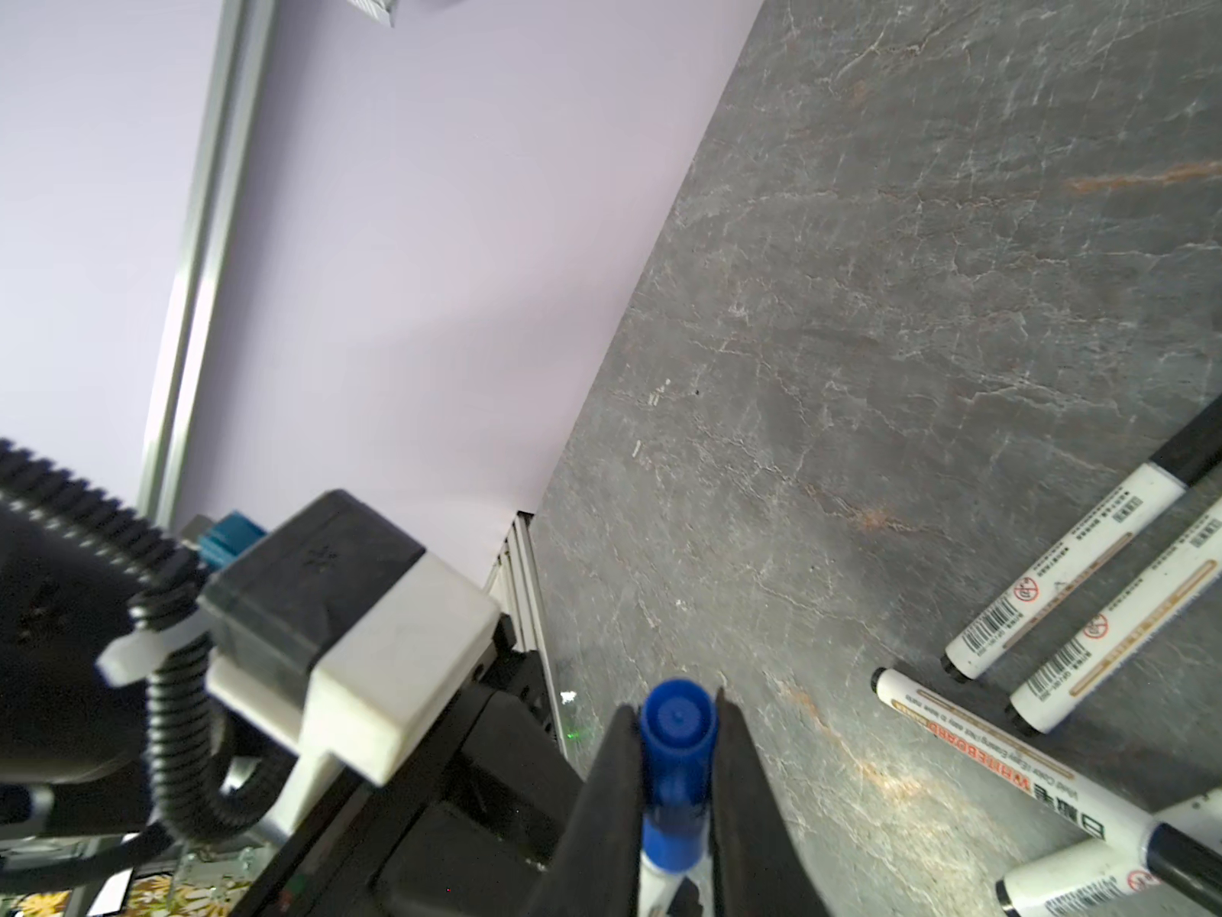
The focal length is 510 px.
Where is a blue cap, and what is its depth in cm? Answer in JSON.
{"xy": [677, 720], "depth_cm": 8.5}
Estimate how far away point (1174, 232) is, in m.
0.194
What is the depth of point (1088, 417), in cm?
20.3
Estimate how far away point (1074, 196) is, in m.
0.227
